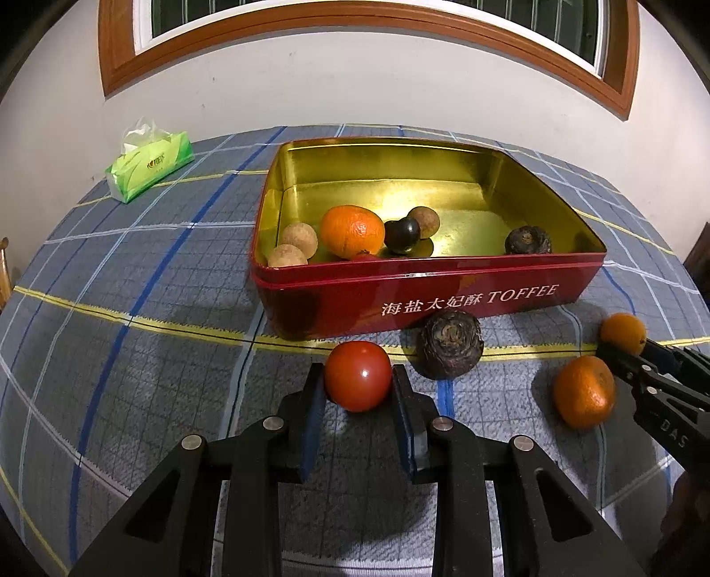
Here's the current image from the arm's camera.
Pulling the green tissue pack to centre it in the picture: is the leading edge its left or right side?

right

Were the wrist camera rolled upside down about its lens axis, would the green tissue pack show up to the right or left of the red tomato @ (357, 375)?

right

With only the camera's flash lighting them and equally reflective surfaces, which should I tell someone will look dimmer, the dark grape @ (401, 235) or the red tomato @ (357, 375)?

the dark grape

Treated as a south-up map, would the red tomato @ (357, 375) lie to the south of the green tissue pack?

no

